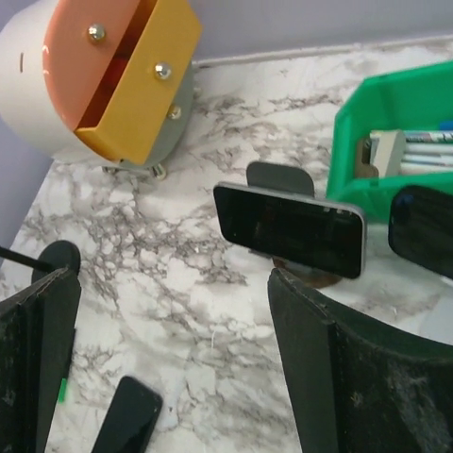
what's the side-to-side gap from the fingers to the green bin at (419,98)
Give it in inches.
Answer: 9.1in right
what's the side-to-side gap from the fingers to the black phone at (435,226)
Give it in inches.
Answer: 7.2in right
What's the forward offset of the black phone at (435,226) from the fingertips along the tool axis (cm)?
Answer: Approximately 8.6cm
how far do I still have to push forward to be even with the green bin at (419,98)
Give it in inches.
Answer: Approximately 9.5in
